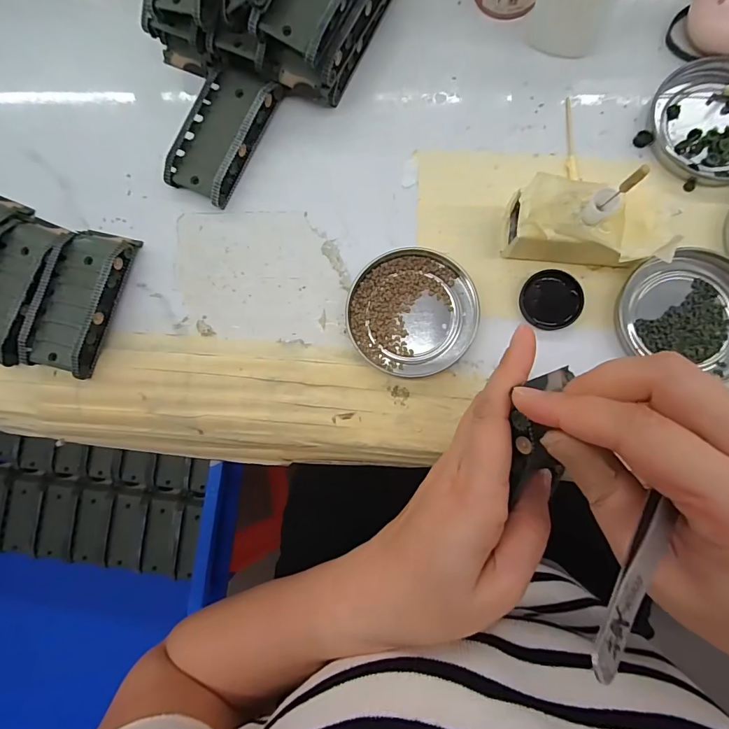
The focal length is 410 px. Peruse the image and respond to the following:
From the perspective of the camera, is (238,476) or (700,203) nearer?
(700,203)

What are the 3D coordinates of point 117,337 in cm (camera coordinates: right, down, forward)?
(-16.5, -1.8, 27.4)

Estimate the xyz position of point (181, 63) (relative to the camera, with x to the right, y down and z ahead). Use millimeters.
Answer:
(-132, -218, 297)

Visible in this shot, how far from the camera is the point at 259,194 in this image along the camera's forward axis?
280 mm

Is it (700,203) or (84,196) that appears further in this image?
(84,196)

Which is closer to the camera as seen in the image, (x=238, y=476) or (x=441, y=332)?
(x=441, y=332)

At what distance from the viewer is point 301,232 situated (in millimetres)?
274

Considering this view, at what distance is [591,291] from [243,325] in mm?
220

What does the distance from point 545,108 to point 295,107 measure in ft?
0.547

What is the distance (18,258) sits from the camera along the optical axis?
0.910ft

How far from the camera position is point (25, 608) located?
501 mm

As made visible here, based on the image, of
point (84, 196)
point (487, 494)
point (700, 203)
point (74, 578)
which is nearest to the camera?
point (487, 494)

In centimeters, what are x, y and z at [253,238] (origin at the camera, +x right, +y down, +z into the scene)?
(-7.5, -8.5, 27.7)

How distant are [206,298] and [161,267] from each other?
3.9 cm

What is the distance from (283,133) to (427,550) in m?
0.273

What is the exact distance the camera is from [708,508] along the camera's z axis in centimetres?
12.4

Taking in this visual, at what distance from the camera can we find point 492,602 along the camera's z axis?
17.3cm

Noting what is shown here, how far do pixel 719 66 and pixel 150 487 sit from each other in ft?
2.088

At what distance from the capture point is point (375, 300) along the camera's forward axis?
0.259 meters

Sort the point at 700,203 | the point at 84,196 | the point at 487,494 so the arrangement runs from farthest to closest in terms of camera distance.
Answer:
the point at 84,196
the point at 700,203
the point at 487,494

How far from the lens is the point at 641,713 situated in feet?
0.584

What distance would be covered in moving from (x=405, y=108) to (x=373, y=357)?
0.171 metres

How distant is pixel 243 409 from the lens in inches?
10.04
